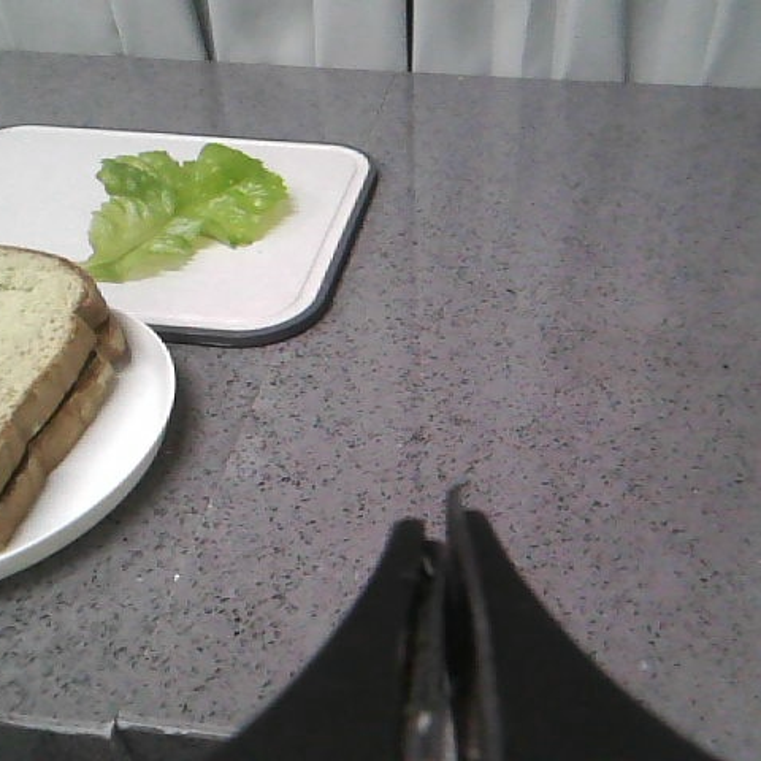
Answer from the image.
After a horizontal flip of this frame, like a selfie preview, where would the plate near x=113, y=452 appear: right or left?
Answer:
right
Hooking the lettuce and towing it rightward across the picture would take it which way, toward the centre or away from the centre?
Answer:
toward the centre
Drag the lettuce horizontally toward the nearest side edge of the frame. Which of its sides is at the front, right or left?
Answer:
left
